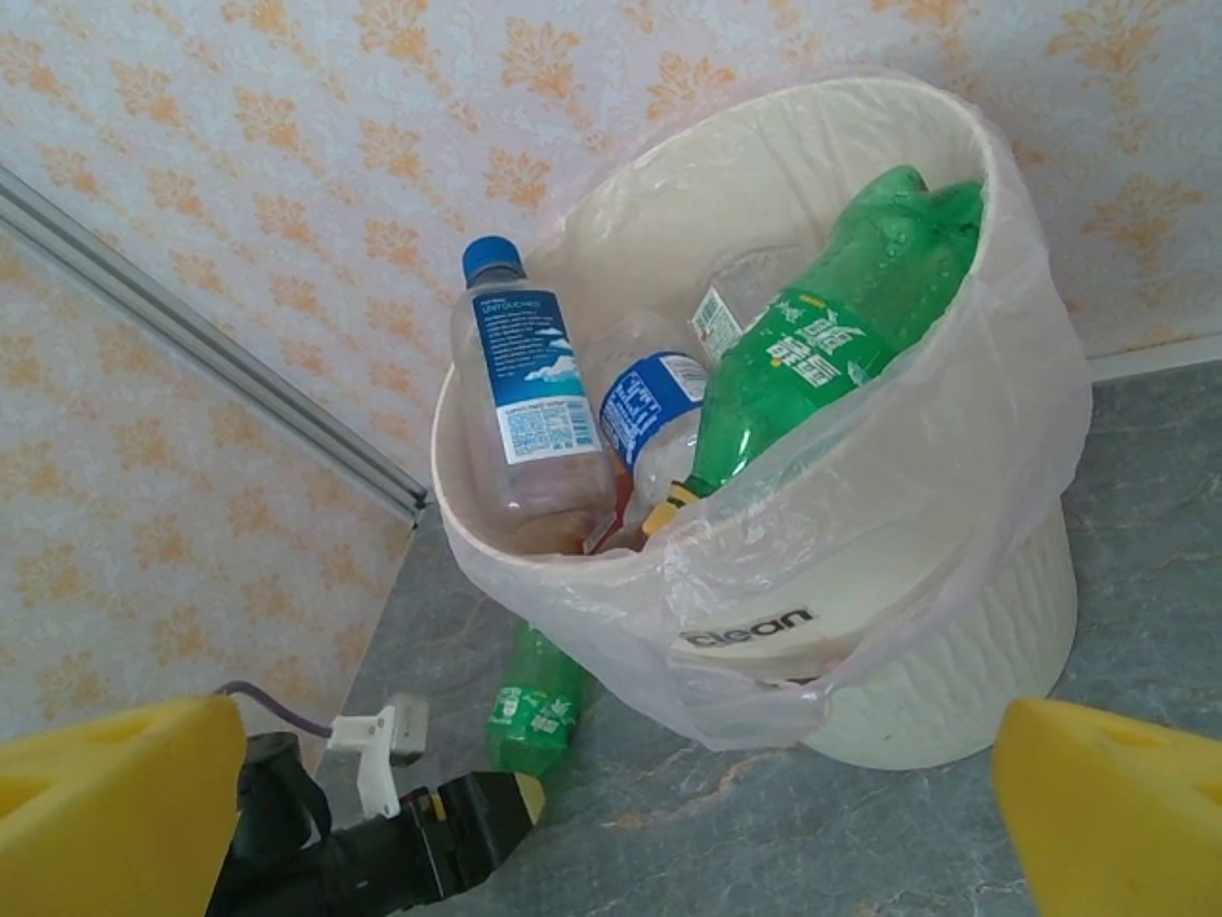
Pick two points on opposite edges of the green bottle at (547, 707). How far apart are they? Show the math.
Real size ≈ 6.3 cm
Edges: (499, 692), (577, 717)
Apparent size = sqrt((577 - 499)^2 + (717 - 692)^2) = 82 px
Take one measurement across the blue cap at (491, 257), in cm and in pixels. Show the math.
Real size ≈ 2.8 cm
Edges: (463, 262), (518, 253)
Apparent size = sqrt((518 - 463)^2 + (262 - 253)^2) = 56 px
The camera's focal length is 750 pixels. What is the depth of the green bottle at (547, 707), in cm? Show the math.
Distance = focal length * real size / apparent size = 750 * 6.3 / 82 = 57.6 cm
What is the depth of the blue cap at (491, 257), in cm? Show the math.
Distance = focal length * real size / apparent size = 750 * 2.8 / 56 = 37.5 cm
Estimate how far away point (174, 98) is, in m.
0.541
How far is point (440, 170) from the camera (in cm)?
54.4
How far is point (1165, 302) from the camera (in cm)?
49.1
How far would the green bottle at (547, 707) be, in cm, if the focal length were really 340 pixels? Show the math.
Distance = focal length * real size / apparent size = 340 * 6.3 / 82 = 26.1 cm
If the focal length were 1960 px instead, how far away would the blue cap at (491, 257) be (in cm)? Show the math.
Distance = focal length * real size / apparent size = 1960 * 2.8 / 56 = 98.0 cm
